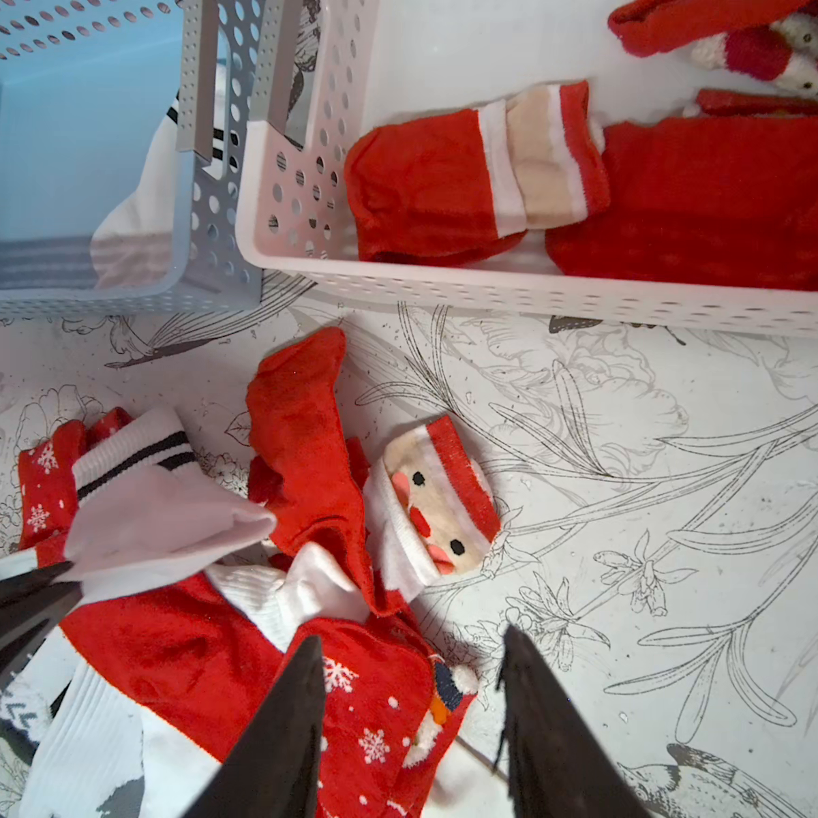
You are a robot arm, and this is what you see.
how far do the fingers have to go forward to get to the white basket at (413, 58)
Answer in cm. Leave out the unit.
28
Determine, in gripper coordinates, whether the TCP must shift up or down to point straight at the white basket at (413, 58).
up
